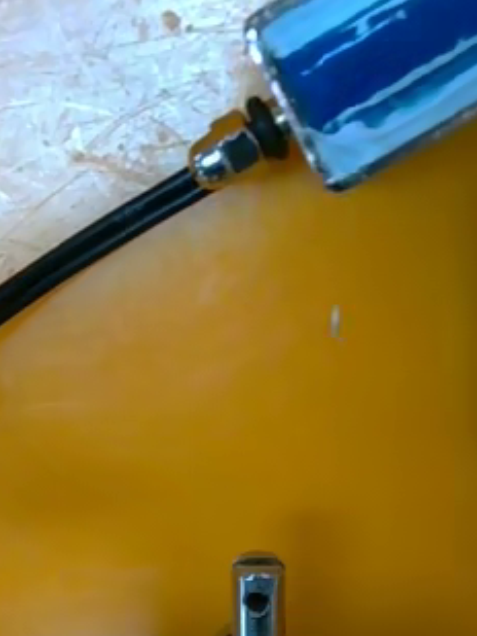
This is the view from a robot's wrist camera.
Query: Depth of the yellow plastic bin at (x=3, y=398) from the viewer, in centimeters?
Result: 9.4 centimeters
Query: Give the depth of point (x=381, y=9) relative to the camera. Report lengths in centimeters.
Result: 6.7 centimeters
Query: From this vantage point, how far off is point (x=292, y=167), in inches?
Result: 3.3 inches
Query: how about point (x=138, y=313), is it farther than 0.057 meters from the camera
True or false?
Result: true
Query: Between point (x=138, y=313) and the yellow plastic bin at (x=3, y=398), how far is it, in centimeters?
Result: 1.9 centimeters
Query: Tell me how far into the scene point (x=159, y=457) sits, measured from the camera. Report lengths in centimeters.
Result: 9.4 centimeters
